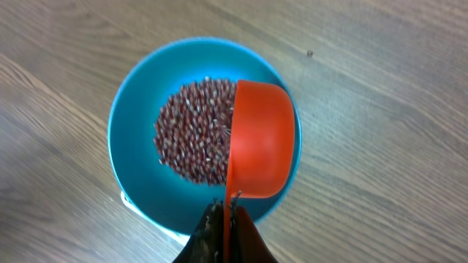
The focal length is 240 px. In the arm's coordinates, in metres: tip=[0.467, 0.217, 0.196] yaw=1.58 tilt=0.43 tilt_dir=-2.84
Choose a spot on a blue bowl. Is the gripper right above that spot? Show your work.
Blue bowl: pixel (171, 200)
Spot straight below the gripper: (254, 156)
Offset right in the picture ≈ -0.078 m
Offset up in the picture ≈ -0.037 m
Picture right, in the arm's axes = (cos(yaw), sin(yaw)) = (cos(1.58), sin(1.58)) = (-0.009, 1.000)
Picture up, in the arm's axes = (-sin(yaw), cos(yaw)) = (-1.000, -0.009)
Move = offset right × picture right + offset up × picture up = -0.078 × (-0.009, 1.000) + (-0.037) × (-1.000, -0.009) = (0.038, -0.078) m
Goal = tip + move = (0.467, 0.217) + (0.038, -0.078) = (0.505, 0.139) m
Distance to move = √(0.038² + (-0.078)²) = 0.087 m
Lined up (within 0.02 m)? 0.087 ≥ 0.02, so no
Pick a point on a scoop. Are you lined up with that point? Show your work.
Scoop: pixel (262, 130)
Spot straight below the gripper: (254, 156)
Offset right in the picture ≈ 0.011 m
Offset up in the picture ≈ 0.035 m
Picture right, in the arm's axes = (cos(yaw), sin(yaw)) = (cos(1.58), sin(1.58)) = (-0.009, 1.000)
Picture up, in the arm's axes = (-sin(yaw), cos(yaw)) = (-1.000, -0.009)
Move = offset right × picture right + offset up × picture up = 0.011 × (-0.009, 1.000) + 0.035 × (-1.000, -0.009) = (-0.035, 0.011) m
Goal = tip + move = (0.467, 0.217) + (-0.035, 0.011) = (0.432, 0.228) m
Distance to move = √((-0.035)² + 0.011²) = 0.037 m
Lined up (within 0.02 m)? 0.037 ≥ 0.02, so no
